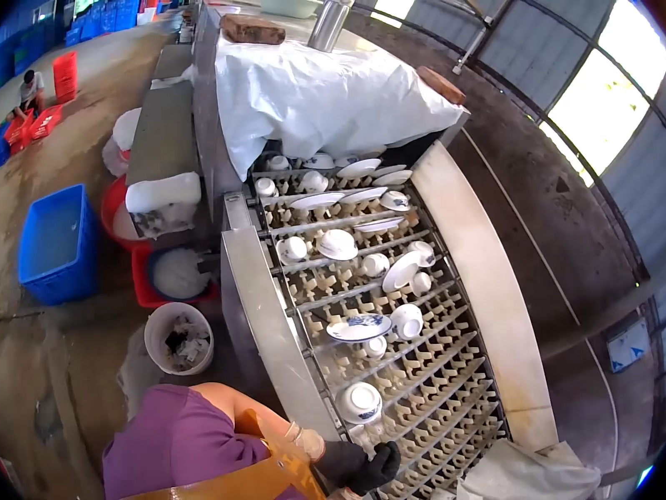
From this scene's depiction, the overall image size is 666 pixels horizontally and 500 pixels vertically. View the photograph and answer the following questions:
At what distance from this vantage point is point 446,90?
25.04 inches

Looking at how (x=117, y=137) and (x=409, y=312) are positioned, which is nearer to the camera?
(x=409, y=312)

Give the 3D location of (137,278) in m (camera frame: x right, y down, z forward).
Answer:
(-0.953, 0.141, 0.978)

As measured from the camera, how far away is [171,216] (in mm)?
732

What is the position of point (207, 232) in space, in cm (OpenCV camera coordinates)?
(-59.3, -8.3, 110.9)

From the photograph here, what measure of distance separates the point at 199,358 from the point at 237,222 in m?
0.790

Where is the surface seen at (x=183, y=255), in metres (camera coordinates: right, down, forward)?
(-0.807, 0.029, 1.214)

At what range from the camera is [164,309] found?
2.915 ft

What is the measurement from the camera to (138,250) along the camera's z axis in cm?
104.3

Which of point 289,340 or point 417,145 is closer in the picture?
point 289,340

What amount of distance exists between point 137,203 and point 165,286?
583 mm

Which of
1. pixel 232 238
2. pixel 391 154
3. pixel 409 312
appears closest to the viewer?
pixel 232 238

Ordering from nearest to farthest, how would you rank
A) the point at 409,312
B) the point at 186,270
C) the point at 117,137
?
the point at 409,312 → the point at 186,270 → the point at 117,137

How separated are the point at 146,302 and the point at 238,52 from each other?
44.04 inches

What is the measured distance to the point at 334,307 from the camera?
67.1 cm

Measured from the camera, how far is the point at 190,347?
101.7 cm

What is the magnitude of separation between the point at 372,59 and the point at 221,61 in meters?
0.335

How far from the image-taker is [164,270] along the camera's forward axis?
3.613ft

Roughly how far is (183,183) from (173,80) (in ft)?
3.248

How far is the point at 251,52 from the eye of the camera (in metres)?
0.334

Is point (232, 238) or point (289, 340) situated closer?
point (289, 340)

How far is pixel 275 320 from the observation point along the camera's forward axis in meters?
0.503

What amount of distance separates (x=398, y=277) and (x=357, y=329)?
0.201 metres
